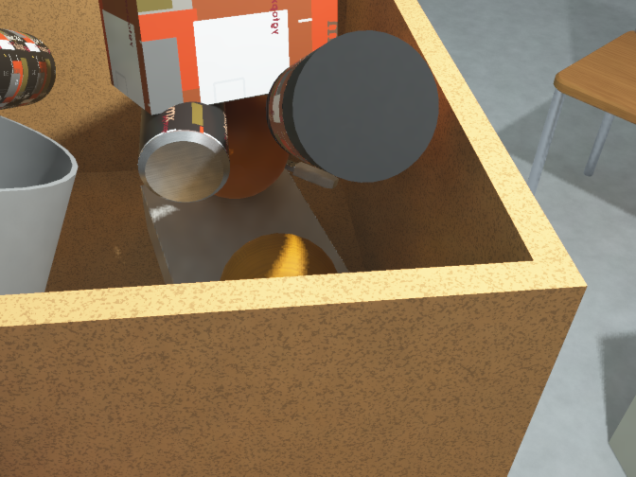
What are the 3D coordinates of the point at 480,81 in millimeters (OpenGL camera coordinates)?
(599, 579, -2569)

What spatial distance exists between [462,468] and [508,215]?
11.9 cm

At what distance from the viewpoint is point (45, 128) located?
599mm

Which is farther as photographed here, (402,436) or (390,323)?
(402,436)

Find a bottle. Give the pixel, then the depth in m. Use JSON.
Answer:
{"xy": [356, 107], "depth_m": 0.277}

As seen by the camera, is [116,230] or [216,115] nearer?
[216,115]

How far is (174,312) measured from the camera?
219mm

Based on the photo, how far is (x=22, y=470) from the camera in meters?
0.264

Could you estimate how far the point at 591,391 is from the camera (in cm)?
152.8

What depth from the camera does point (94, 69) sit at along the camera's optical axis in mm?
569

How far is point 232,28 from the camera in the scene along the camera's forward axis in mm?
403

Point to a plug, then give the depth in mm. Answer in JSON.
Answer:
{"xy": [312, 174], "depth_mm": 563}

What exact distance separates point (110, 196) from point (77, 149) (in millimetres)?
54

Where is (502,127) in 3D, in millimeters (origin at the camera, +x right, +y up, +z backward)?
(618, 373, -2337)

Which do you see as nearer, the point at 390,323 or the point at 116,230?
the point at 390,323

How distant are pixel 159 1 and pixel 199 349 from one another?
0.224 metres

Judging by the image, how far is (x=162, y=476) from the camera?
28.0 centimetres

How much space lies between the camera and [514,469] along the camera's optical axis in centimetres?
137.5

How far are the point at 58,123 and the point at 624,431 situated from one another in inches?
48.32
